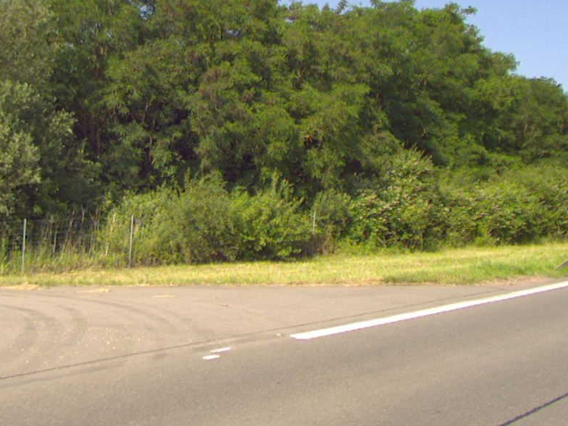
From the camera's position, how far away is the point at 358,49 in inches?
1274

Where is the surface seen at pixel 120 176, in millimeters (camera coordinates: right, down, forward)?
(-6597, -1413, 28527)

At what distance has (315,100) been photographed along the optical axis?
87.5ft

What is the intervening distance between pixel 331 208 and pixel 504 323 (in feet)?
58.8

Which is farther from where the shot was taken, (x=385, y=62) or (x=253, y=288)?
(x=385, y=62)

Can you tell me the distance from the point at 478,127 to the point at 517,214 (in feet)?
21.1

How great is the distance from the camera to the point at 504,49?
5216 centimetres

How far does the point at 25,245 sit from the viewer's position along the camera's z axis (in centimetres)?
1848

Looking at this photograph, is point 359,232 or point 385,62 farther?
point 385,62

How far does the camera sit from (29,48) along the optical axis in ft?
84.3

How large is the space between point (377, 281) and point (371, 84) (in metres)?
21.0

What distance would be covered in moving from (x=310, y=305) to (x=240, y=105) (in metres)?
15.1

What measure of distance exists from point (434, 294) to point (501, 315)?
2.05 metres

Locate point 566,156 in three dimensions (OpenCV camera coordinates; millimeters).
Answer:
(14858, -3003, 43018)

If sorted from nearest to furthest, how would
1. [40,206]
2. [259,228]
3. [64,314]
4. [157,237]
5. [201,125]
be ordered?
[64,314] < [40,206] < [157,237] < [259,228] < [201,125]

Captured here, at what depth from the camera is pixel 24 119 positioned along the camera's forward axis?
2208 centimetres

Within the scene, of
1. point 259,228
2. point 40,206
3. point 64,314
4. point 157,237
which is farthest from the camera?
point 259,228

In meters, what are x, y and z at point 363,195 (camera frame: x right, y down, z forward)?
(2.95, -0.67, 29.32)

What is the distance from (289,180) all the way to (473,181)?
43.4ft

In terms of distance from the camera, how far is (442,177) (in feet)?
104

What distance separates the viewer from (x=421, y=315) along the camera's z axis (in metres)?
10.2

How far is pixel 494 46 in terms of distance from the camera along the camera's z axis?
43644 millimetres

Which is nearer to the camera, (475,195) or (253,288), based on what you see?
(253,288)
